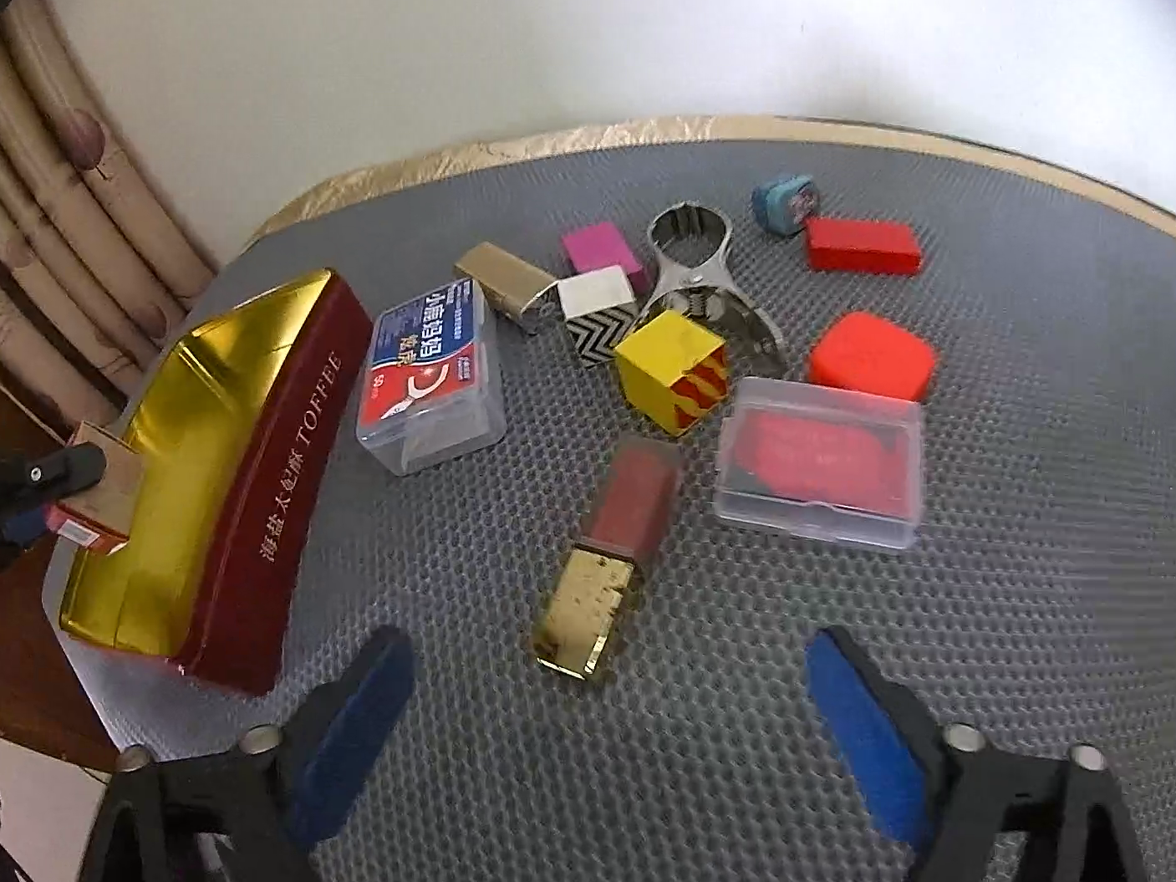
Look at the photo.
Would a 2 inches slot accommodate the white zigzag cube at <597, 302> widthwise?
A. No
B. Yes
B
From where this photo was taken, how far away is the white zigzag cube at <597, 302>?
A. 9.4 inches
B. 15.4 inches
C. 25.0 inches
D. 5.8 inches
A
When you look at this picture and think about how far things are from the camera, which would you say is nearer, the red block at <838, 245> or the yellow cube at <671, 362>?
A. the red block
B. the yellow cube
B
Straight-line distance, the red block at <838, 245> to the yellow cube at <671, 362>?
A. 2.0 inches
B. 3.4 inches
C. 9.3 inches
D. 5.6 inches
D
